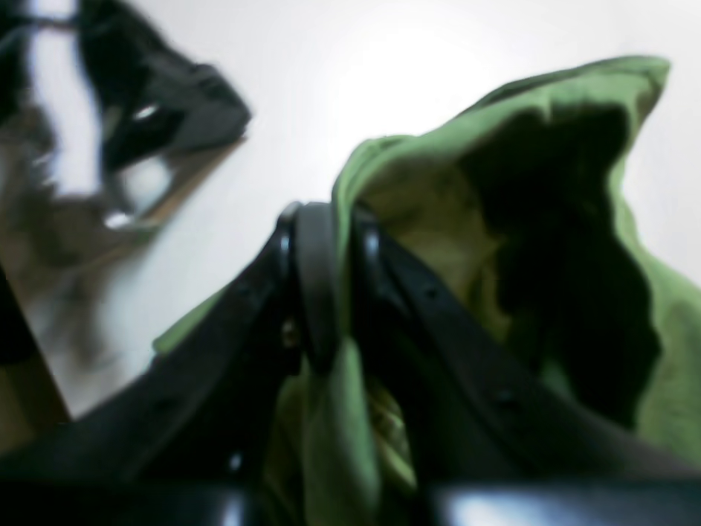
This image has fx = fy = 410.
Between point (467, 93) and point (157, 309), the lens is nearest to point (157, 309).
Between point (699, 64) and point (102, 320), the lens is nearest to point (102, 320).
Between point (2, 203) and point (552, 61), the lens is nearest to point (2, 203).
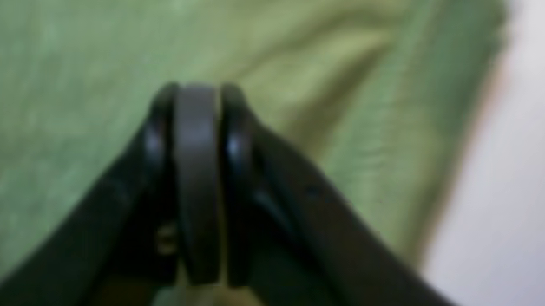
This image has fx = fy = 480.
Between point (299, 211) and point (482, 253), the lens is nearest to point (299, 211).
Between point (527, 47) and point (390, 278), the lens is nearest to point (390, 278).
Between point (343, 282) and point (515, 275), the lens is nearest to point (343, 282).
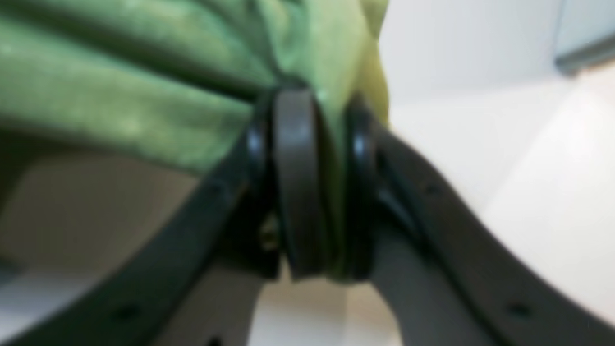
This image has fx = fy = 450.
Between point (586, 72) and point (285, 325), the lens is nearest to point (285, 325).
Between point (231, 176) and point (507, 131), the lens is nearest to point (231, 176).
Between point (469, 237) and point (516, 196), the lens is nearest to point (469, 237).
